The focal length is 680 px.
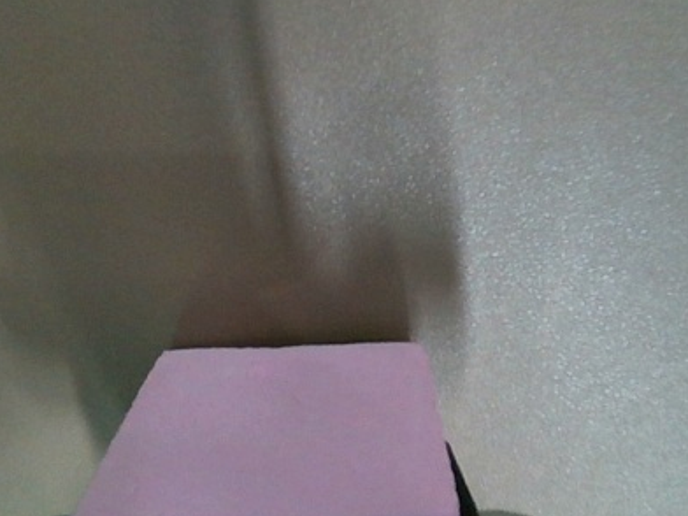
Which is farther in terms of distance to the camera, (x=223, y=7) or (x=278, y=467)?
(x=223, y=7)

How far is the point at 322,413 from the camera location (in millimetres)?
138

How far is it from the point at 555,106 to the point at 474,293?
48 millimetres

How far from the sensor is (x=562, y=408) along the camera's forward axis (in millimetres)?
174

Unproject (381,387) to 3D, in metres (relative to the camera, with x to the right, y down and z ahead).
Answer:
(0.008, 0.027, 0.147)

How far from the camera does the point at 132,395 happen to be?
0.177m

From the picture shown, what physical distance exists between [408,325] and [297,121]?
5.6 centimetres

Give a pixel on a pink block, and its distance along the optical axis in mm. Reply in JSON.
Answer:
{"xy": [267, 483], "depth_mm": 117}

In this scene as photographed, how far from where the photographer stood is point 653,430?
0.576 ft

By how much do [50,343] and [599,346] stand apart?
0.453ft

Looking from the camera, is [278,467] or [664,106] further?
[664,106]

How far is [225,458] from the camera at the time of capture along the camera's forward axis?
12.5 cm

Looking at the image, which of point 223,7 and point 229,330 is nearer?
point 223,7

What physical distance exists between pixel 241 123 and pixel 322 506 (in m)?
0.086

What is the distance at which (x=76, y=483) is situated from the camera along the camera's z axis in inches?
7.29

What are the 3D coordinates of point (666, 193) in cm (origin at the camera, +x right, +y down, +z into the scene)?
(7.5, -1.5, 15.8)

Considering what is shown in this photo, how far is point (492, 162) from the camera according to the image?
6.16 inches

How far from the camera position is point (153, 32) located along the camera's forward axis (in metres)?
0.150
